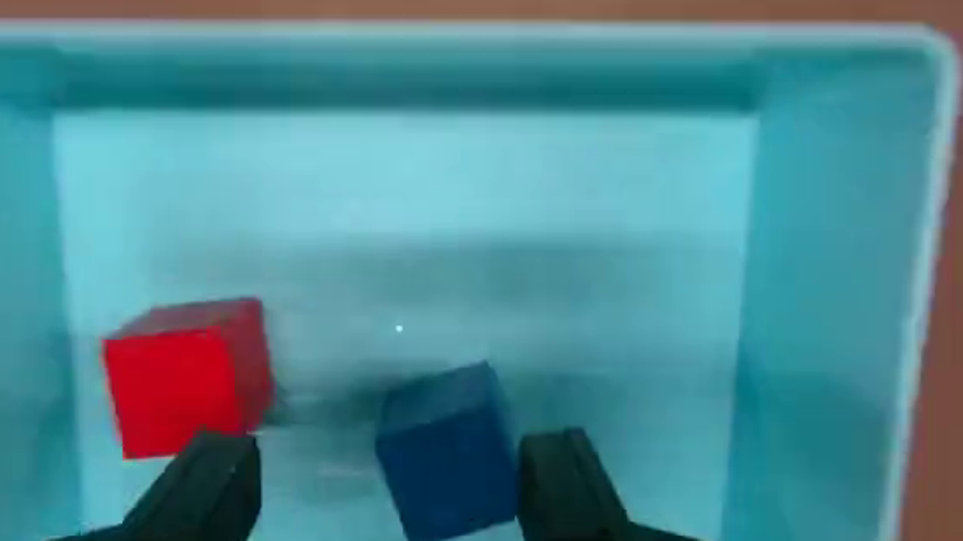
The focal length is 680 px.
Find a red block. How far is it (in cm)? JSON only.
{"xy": [188, 366], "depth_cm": 24.9}
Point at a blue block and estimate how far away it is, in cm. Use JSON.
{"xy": [443, 438], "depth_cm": 24.9}
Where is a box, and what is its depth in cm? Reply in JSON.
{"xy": [673, 223], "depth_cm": 28.8}
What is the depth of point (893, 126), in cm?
20.1
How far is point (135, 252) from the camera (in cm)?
29.5
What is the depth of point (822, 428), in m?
0.233
